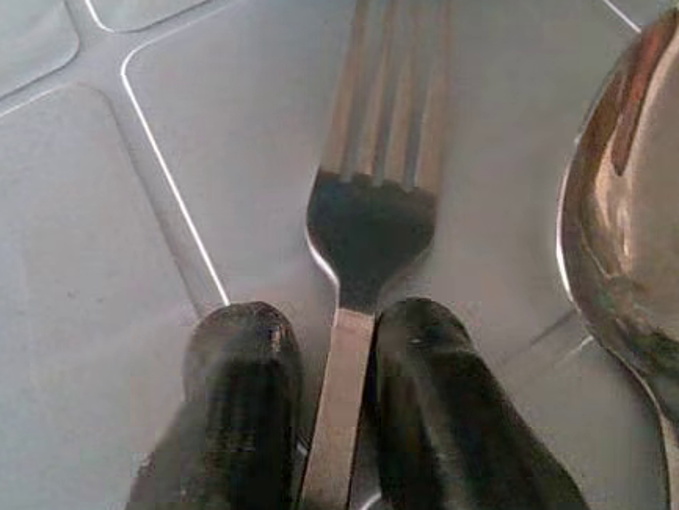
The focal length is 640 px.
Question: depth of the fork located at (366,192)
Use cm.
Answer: about 12 cm

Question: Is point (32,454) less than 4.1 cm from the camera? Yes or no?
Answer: no

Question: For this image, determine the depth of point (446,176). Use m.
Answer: about 0.12 m

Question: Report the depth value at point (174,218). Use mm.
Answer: about 115 mm

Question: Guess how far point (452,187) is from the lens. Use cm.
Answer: about 12 cm

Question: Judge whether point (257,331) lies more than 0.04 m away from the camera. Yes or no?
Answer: yes

